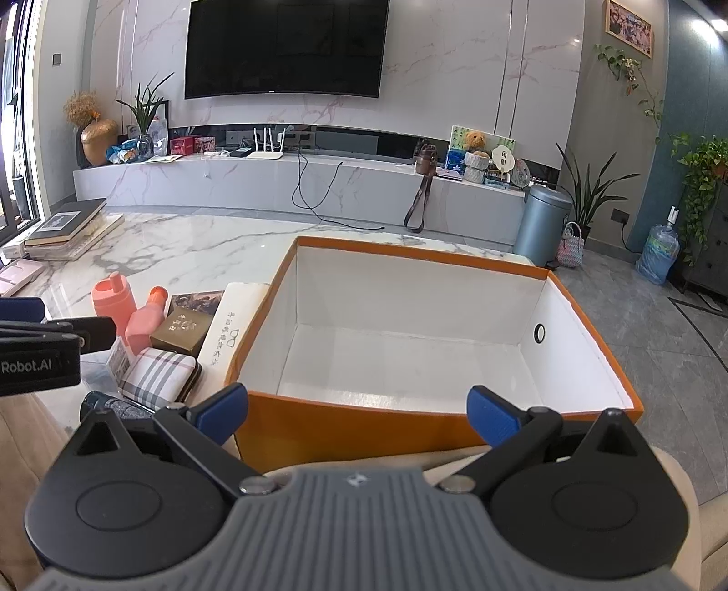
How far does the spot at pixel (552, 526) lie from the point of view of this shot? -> 41 mm
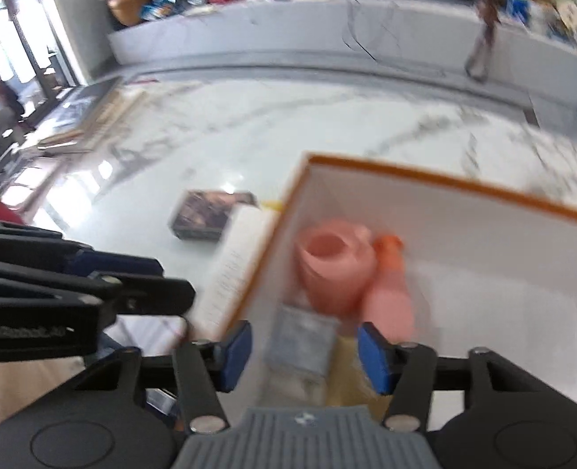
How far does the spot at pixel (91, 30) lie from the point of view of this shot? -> 1954 mm
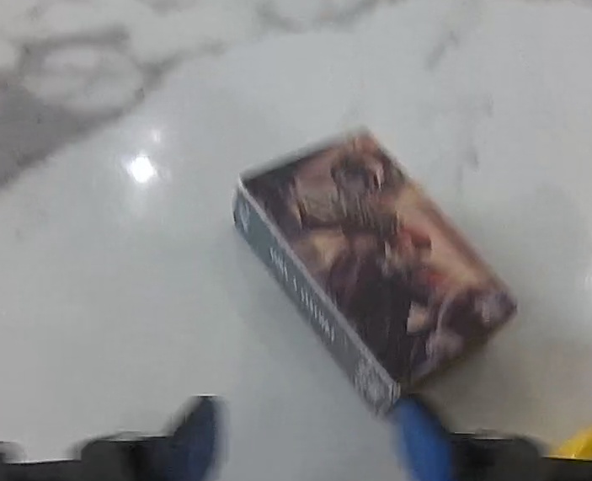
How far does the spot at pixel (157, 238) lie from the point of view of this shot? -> 217 mm
